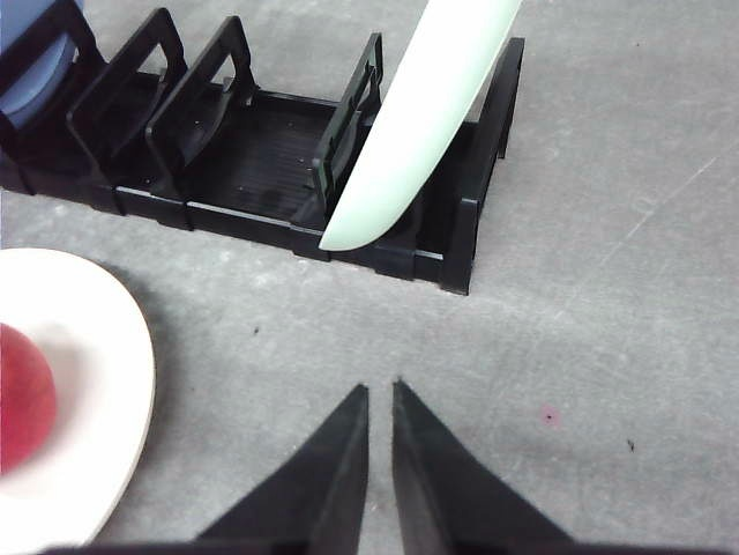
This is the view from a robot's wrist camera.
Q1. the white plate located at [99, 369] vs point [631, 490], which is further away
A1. the white plate located at [99, 369]

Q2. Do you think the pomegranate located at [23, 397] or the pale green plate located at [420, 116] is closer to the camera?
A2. the pale green plate

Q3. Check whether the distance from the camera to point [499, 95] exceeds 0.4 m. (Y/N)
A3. N

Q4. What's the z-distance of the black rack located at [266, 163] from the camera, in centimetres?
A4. 34.8 cm

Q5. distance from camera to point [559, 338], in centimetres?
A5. 27.4 cm

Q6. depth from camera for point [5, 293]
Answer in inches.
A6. 12.3 in

